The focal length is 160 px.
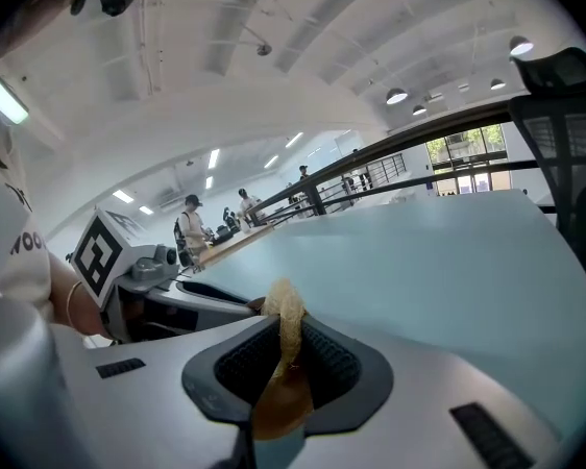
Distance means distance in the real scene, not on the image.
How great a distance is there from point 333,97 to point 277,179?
4.01 m

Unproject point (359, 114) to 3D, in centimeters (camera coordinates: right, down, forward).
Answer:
(245.5, -444.9, 475.6)

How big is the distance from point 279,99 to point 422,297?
13.951ft

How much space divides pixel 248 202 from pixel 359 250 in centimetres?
358.9

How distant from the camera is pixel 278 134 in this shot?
323.9cm

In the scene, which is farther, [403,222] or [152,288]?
[403,222]

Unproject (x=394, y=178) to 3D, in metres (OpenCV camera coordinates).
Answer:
(4.405, -2.434, 5.954)

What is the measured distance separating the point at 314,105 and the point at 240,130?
92.27 inches

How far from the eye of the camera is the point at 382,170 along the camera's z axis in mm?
5584

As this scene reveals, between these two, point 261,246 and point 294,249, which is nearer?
point 294,249

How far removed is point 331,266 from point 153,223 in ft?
24.21

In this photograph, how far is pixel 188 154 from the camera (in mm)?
2259

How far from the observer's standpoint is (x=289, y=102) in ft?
10.22

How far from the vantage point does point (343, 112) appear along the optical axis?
426.6 centimetres

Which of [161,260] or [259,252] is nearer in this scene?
[161,260]

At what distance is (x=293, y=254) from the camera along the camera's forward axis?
1.769 ft

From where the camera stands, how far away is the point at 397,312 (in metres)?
0.17

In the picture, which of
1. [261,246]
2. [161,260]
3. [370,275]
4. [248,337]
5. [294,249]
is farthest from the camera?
[261,246]

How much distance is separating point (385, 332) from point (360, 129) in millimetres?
6795

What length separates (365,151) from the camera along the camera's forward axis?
0.78 m

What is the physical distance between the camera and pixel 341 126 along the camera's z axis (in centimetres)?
438.7

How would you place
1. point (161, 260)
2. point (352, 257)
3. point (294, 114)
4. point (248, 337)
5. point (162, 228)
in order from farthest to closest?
point (162, 228) → point (294, 114) → point (352, 257) → point (161, 260) → point (248, 337)

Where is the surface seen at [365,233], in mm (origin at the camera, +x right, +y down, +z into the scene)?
(221, -2, 455)
